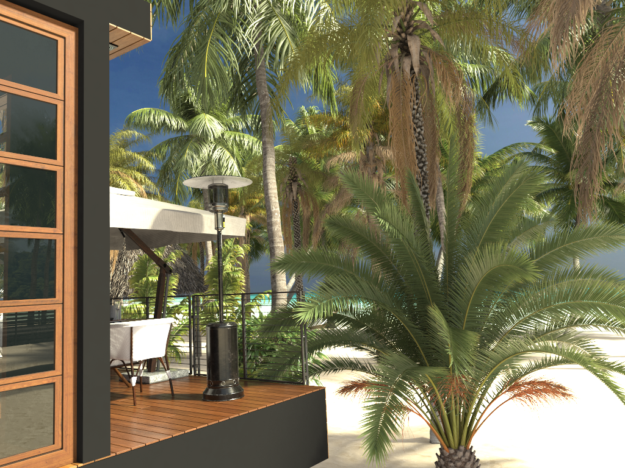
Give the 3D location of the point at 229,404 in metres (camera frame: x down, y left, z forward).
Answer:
(1.65, 0.76, 4.92)

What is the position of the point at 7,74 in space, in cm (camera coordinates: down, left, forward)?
(-93, 189, 336)

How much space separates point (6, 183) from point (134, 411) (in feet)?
8.16

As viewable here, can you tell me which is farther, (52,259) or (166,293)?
(166,293)

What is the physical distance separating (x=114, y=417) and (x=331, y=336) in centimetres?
283

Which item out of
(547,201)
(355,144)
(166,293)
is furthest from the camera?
(547,201)

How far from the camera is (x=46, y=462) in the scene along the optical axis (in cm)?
328

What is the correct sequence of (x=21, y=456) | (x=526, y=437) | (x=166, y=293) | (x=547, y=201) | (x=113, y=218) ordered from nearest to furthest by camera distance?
(x=21, y=456), (x=113, y=218), (x=166, y=293), (x=526, y=437), (x=547, y=201)

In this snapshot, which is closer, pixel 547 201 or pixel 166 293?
pixel 166 293

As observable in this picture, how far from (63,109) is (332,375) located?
52.8ft

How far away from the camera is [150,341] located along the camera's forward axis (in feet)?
17.3

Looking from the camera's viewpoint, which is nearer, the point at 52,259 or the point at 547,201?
the point at 52,259

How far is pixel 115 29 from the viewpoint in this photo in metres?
3.96

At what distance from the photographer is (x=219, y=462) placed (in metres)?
4.32

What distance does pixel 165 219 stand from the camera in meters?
5.49

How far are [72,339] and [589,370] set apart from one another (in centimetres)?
464

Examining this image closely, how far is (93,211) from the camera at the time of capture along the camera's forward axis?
3.64 metres

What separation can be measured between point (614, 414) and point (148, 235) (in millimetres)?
10424

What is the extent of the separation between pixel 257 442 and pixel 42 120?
10.2 ft

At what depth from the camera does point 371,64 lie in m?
7.98

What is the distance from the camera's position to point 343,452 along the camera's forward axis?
29.7 feet

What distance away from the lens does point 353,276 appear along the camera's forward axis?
731 cm

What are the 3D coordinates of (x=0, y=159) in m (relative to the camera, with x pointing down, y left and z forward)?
(-0.39, 1.88, 3.26)
